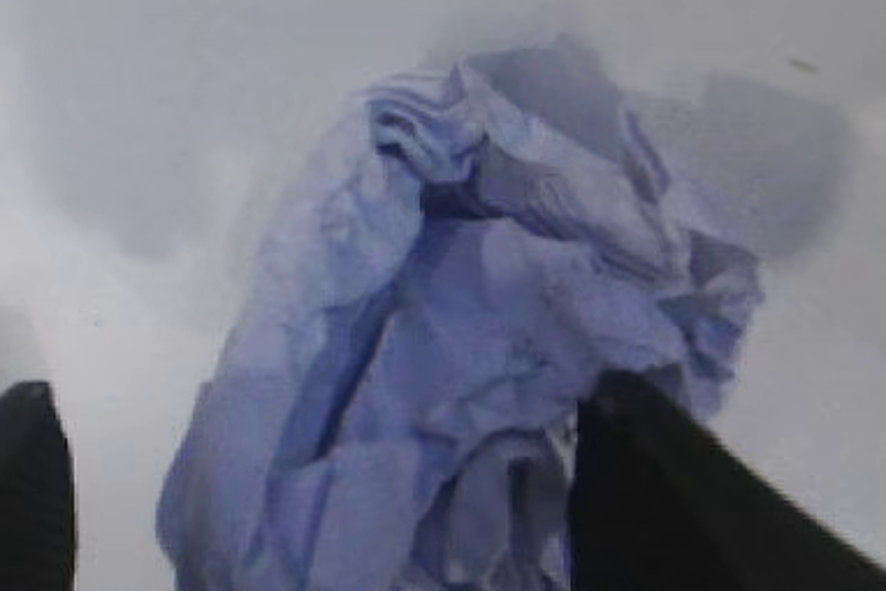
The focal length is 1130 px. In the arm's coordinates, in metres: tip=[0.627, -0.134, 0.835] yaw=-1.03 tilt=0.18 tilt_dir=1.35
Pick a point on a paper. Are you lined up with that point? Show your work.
Paper: at (462, 263)
Where the gripper would land: (316, 410)
Offset right in the image ≈ 0.015 m
Offset up in the image ≈ 0.015 m
Image right, in the arm's axes = (cos(yaw), sin(yaw)) = (cos(-1.03), sin(-1.03)) = (0.515, -0.857)
Image up, in the arm's axes = (-sin(yaw), cos(yaw)) = (0.857, 0.515)
Move = offset right × image right + offset up × image up = 0.015 × (0.515, -0.857) + 0.015 × (0.857, 0.515) = (0.021, -0.005) m
Goal = tip + move = (0.627, -0.134) + (0.021, -0.005) = (0.648, -0.139) m
Length of the move = √(0.021² + (-0.005)²) = 0.022 m
Lined up (within 0.02 m)? 0.022 ≥ 0.02, so no
